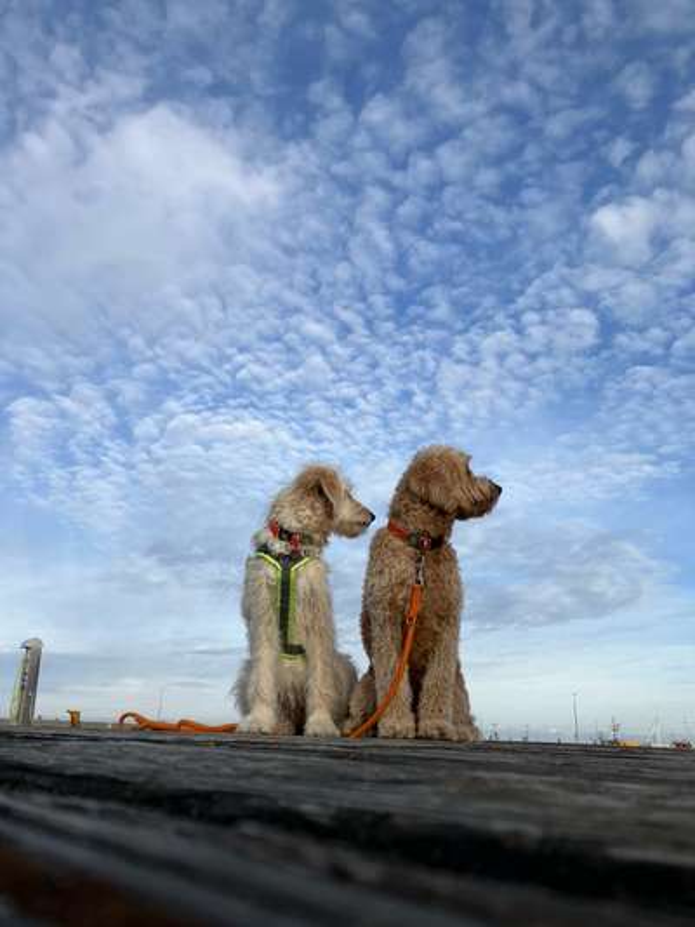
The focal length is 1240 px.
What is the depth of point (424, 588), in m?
2.90
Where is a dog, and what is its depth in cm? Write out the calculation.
Position in the image: (442, 599)
Endpoints: (407, 734), (438, 446)
Span in pixels = √((438 - 407)² + (734 - 446)²) = 290 px
Physical span ≈ 68.2 cm
Depth = focal length × physical span / span in pixels = 1240 × 68.2 / 290 = 291.6 cm
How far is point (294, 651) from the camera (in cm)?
288.5
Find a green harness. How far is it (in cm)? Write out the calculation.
Position in the image: (285, 597)
Endpoints: (282, 553), (292, 660)
Span in pixels = √((292 - 282)² + (660 - 553)²) = 107 px
Physical span ≈ 24.8 cm
Depth = focal length × physical span / span in pixels = 1240 × 24.8 / 107 = 287.4 cm
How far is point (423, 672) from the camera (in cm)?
293.3
